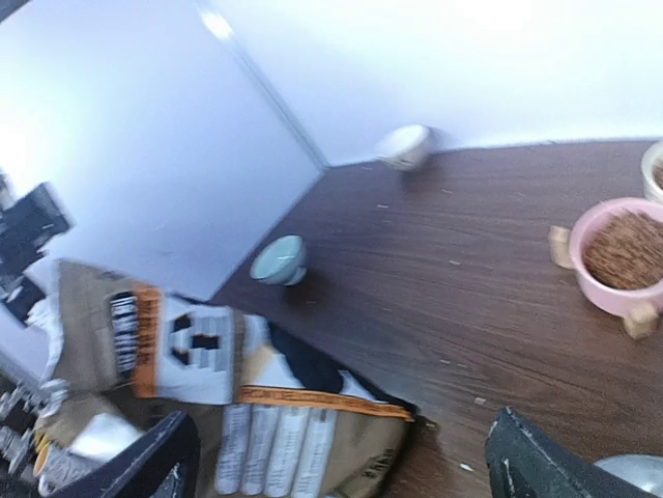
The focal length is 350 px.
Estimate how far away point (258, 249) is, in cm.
87.9
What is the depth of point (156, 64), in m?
0.75
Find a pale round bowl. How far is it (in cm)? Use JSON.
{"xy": [404, 149], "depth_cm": 67.7}
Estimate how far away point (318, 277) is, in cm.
62.0
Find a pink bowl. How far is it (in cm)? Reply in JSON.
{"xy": [615, 301], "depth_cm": 24.0}
